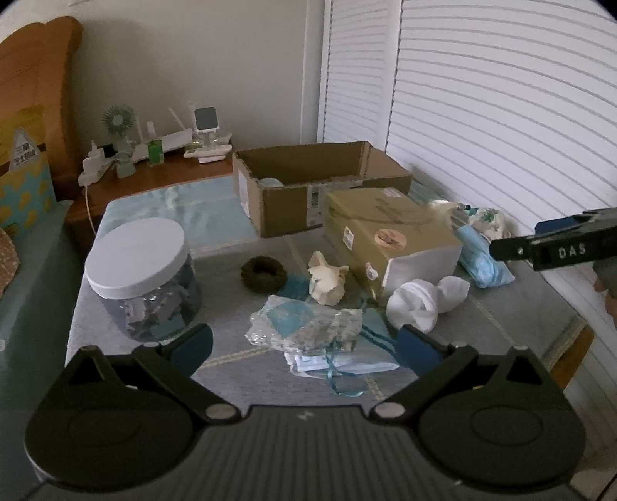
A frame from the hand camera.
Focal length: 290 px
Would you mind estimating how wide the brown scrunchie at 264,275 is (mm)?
45 mm

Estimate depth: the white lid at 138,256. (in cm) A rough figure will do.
21 cm

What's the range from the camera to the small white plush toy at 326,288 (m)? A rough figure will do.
0.24 m

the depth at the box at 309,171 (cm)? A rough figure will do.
46 cm

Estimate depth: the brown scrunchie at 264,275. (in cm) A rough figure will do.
29 cm

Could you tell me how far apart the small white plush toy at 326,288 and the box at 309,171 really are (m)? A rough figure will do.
0.27 m

